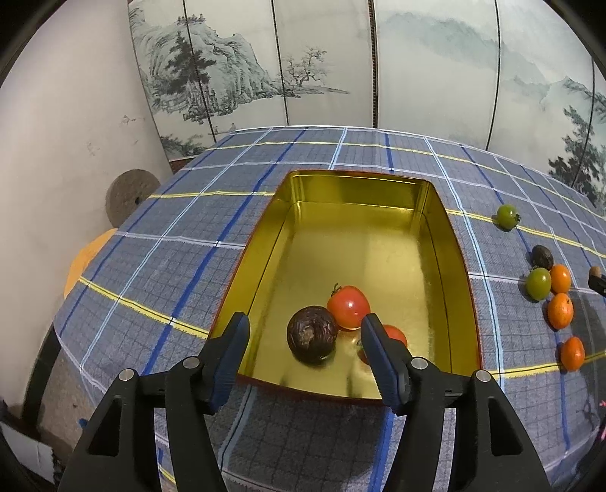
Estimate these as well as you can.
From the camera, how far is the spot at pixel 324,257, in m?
0.24 m

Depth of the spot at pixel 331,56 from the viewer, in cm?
68 cm

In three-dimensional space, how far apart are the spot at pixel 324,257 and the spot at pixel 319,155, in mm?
266 mm

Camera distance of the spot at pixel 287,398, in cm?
15 cm

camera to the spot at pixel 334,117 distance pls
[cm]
88 cm

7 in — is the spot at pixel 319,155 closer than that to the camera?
No

